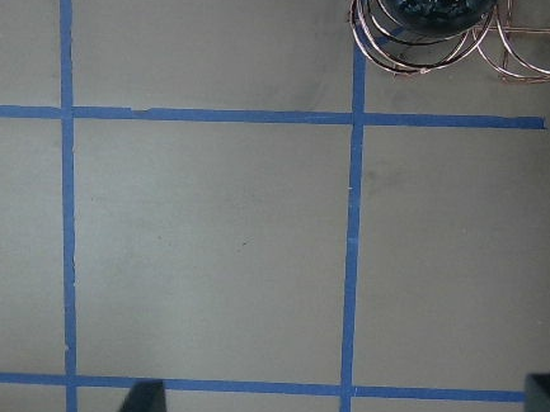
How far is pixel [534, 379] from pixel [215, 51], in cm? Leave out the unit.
39.9

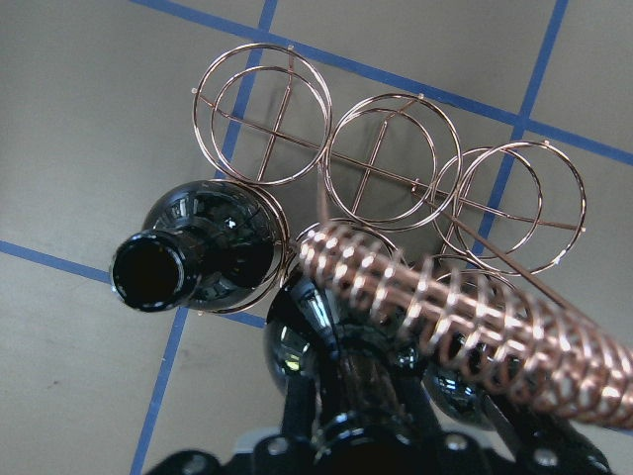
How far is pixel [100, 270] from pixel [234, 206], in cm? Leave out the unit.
23.5

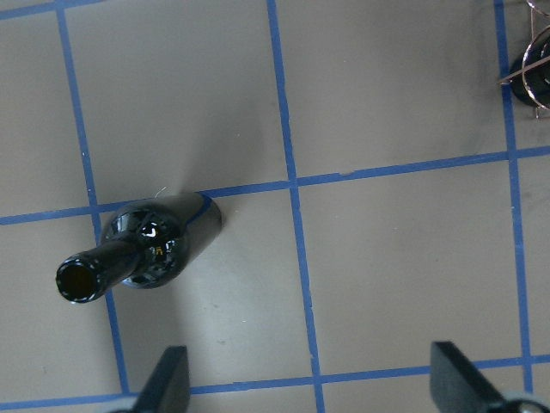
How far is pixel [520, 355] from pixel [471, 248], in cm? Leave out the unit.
14.2

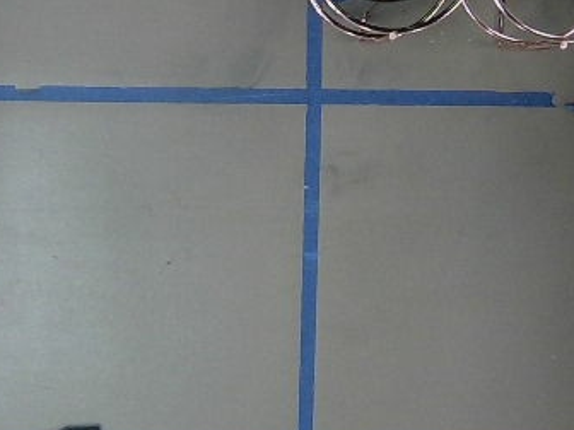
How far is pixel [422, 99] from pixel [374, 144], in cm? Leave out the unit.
4.2

